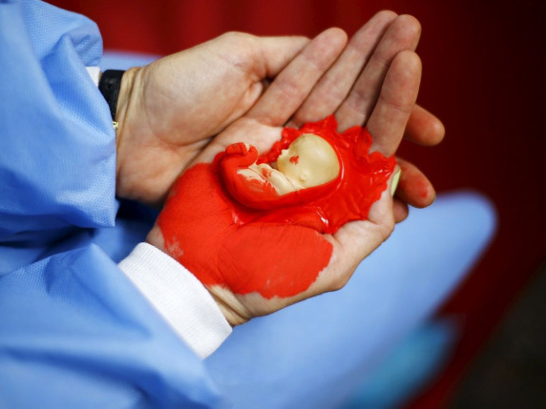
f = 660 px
How far away from the viewer does the white sleeve cuff at (178, 297) sit (cm)?
34.5
camera to the black wristband distance pls
(in cm)
39.5
